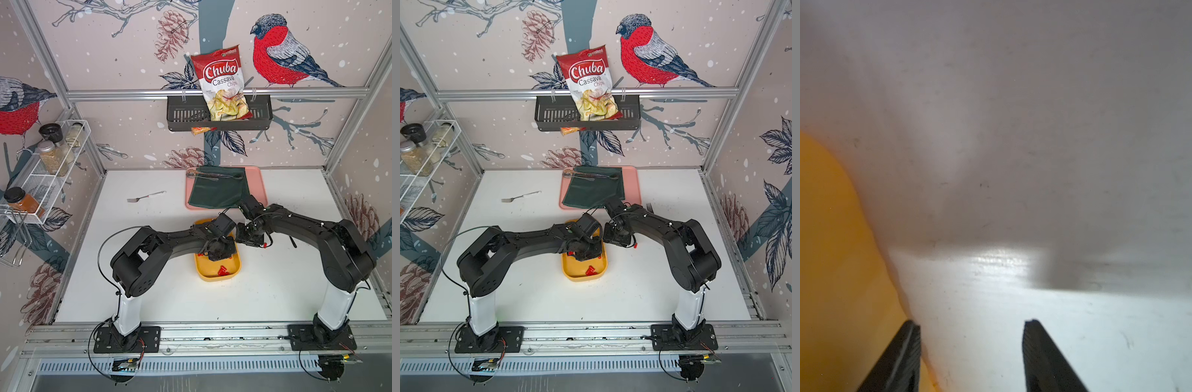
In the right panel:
Q: Give the depth of the white table near x=1074, y=84 relative to the camera.
A: 4.4 cm B: 8.5 cm C: 16.4 cm
A: B: 8.5 cm
Q: From where the camera sits, does the spot at pixel x=1069, y=317 lie nearer than the spot at pixel x=983, y=120?
A: Yes B: No
A: B: No
Q: If I drew a straight line from the white table near x=1074, y=84 to the spot at pixel x=983, y=120, how long would it be?
A: 3.2 cm B: 4.8 cm C: 7.2 cm
A: A: 3.2 cm
Q: does the spot at pixel x=982, y=229 sit closer to the lens than the spot at pixel x=1064, y=58 does
A: Yes B: No
A: B: No
Q: how far is it the spot at pixel x=1163, y=277 to the spot at pixel x=1067, y=110
A: 6.9 cm B: 3.4 cm C: 28.5 cm D: 14.0 cm
A: A: 6.9 cm
